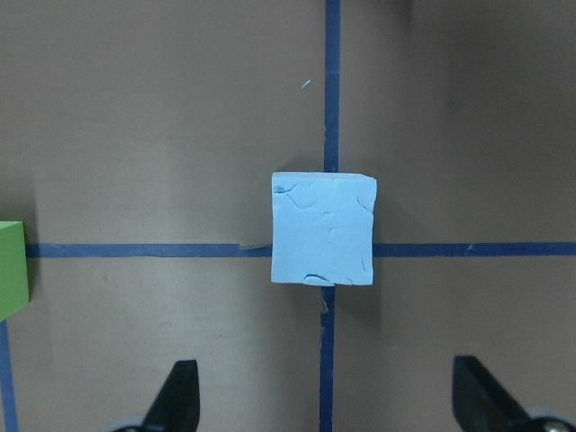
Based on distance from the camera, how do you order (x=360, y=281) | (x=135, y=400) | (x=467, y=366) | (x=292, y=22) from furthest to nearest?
1. (x=135, y=400)
2. (x=292, y=22)
3. (x=360, y=281)
4. (x=467, y=366)

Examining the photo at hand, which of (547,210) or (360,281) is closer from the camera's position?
(360,281)

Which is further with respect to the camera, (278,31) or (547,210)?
(547,210)

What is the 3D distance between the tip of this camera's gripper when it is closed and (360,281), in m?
0.085

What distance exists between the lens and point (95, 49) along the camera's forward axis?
0.901ft

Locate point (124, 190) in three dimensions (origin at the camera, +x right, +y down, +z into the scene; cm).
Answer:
(-11.5, -1.9, 29.0)

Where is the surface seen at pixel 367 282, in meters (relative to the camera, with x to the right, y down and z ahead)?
(0.044, 0.037, 0.238)

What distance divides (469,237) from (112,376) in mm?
282

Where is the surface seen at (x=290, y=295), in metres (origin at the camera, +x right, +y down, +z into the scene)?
(0.000, 0.057, 0.305)

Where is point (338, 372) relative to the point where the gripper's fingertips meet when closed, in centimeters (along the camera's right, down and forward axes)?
(2.4, 5.9, 15.5)

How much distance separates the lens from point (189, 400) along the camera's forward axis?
13.3 cm

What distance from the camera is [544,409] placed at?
1.058 feet

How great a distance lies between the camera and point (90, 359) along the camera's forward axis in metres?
0.310

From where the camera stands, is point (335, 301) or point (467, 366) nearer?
point (467, 366)

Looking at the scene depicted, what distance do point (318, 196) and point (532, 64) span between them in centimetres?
17.9

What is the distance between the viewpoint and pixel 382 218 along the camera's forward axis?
296 millimetres

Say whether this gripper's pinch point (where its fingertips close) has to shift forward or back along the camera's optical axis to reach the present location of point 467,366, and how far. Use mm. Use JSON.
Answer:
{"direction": "back", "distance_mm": 25}

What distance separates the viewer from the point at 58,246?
0.296 m

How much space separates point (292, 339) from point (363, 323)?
0.177ft

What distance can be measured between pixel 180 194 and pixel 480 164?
0.687 feet

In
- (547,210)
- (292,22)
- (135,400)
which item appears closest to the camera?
(292,22)

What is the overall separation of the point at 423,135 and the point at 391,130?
0.023 meters

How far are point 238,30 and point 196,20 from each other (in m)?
0.028

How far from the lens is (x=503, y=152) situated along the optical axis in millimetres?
289

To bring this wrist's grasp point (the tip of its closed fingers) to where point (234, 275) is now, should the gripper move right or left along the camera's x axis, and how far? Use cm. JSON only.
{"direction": "left", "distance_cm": 5.3}

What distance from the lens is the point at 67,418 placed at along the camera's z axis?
0.318m

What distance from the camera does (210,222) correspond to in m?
0.295
